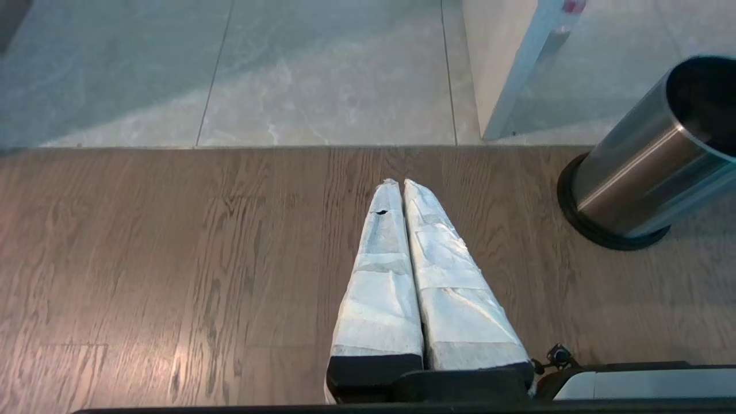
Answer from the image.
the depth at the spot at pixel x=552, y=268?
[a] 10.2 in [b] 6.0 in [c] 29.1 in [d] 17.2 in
c
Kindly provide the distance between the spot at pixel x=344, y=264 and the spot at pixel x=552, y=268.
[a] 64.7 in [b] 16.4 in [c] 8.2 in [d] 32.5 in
b
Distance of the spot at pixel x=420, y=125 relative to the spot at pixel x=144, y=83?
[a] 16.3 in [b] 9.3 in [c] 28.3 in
c
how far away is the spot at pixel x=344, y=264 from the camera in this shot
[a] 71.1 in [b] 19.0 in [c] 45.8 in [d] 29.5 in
d
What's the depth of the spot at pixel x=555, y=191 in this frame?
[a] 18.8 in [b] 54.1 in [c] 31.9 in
c
